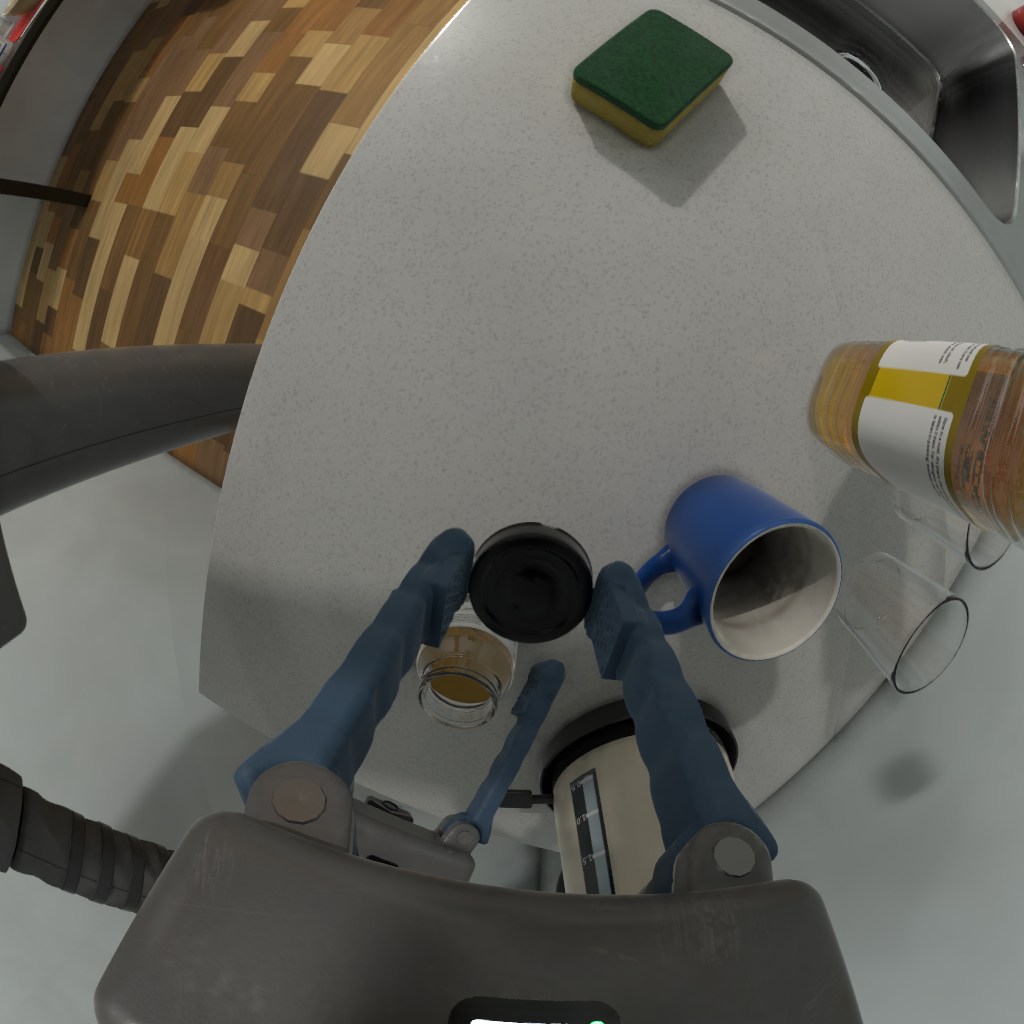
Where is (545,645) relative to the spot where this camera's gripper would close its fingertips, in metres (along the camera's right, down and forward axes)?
(0.017, 0.069, 0.138)

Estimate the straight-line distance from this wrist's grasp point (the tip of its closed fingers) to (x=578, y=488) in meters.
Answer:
0.11

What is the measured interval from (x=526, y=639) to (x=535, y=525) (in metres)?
0.05

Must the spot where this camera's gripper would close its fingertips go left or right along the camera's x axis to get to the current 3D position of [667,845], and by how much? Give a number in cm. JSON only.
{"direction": "right", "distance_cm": 2.8}

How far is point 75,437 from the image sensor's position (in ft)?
0.91

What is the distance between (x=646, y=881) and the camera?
190 mm

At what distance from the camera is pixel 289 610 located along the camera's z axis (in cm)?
32.0

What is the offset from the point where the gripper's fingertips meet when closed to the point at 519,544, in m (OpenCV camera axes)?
(-0.005, -0.017, -0.012)

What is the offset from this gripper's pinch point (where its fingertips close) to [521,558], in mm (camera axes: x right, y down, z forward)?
(-4, -11, -9)

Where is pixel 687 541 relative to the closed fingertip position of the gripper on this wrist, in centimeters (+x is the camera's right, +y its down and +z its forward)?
(8.8, -1.2, 5.3)

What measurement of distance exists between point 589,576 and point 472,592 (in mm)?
46

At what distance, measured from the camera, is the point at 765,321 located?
0.755ft

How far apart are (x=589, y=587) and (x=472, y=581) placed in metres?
0.04

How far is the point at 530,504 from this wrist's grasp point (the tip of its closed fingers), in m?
0.11

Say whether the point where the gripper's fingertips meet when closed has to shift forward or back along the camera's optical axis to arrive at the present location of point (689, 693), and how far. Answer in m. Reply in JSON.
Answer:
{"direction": "back", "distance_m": 0.068}

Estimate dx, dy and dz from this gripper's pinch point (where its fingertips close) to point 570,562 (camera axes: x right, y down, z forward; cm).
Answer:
(1.4, -1.0, -1.1)

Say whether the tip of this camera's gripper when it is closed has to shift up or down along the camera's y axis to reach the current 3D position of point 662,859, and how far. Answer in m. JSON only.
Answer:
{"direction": "down", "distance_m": 0.044}

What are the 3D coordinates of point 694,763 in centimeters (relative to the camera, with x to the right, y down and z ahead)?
(4.1, 5.6, 8.2)

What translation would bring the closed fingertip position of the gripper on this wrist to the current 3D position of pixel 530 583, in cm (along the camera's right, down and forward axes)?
(-0.1, -0.1, -0.6)

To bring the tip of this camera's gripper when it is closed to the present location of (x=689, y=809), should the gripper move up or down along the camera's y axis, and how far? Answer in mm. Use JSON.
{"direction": "down", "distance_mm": 35}
